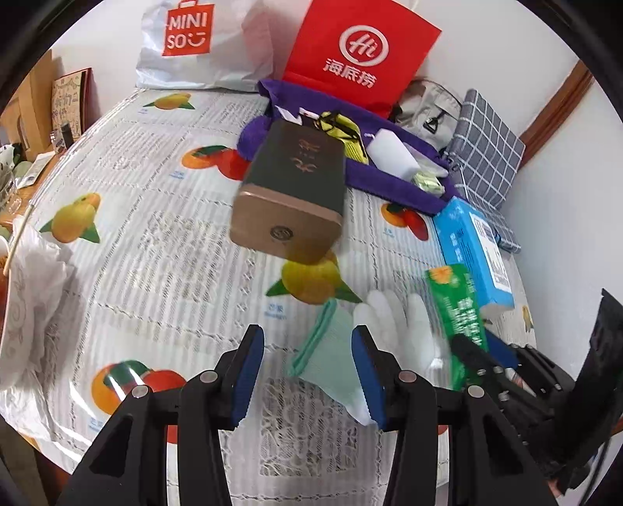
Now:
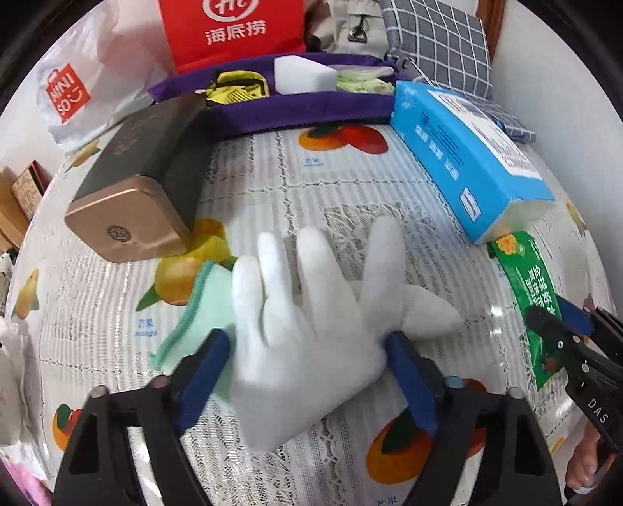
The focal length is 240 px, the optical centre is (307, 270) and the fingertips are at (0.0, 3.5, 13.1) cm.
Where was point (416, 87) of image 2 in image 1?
[463, 208]
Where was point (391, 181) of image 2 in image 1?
[426, 264]
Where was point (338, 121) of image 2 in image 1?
[406, 205]
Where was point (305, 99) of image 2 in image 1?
[397, 183]
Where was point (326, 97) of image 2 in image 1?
[411, 189]
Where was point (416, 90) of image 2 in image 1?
[463, 210]
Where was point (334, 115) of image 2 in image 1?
[407, 201]
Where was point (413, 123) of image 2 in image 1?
[451, 230]
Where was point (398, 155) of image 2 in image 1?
[432, 245]
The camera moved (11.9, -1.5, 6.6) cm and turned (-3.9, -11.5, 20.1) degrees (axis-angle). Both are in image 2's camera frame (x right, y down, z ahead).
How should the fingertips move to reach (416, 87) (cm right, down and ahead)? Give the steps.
Same point in image 1: (463, 208)
Lens distortion: too large to triangulate
Depth ≈ 15.1 cm
Right of the camera ≈ 9.7 cm
Down from the camera ≈ -16.3 cm
Offset = (right, down, depth) − fingertips = (9.7, -16.3, 15.1) − (0.0, 3.5, 13.1) = (9.7, -19.8, 2.0) cm
Between the fingers? no
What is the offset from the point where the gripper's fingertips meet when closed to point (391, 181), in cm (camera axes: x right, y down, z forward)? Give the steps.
Same point in image 1: (426, 264)
Lens distortion: too large to triangulate
Depth ≈ 17.2 cm
Right of the camera ≈ 6.6 cm
Down from the camera ≈ -7.0 cm
Offset = (right, down, depth) − fingertips = (6.6, -7.0, 17.2) − (0.0, 3.5, 13.1) = (6.6, -10.5, 4.1) cm
Between the fingers? no
